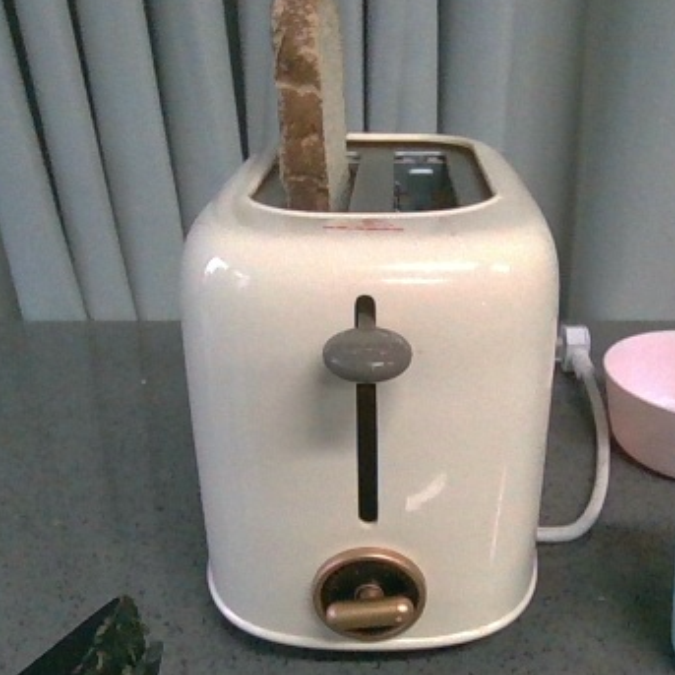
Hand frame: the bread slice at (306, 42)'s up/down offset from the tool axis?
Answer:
5.1 cm up
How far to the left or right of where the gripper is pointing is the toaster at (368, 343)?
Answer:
1.5 cm left
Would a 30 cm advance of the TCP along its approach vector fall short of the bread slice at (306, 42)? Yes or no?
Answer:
no
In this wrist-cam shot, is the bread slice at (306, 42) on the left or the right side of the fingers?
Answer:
left
